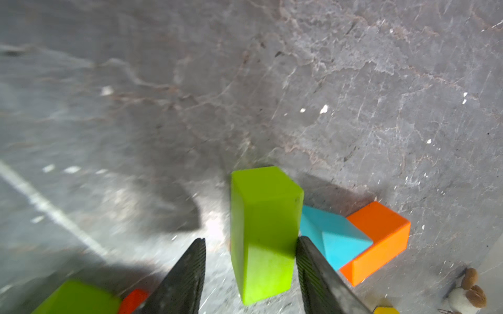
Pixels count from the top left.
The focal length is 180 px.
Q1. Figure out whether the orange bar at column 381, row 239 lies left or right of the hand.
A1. right

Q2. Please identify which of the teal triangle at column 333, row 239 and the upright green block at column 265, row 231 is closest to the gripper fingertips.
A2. the upright green block

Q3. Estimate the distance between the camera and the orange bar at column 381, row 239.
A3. 12.7 centimeters

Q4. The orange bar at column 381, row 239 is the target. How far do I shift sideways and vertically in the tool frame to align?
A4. right: 9.4 centimeters and down: 2.2 centimeters

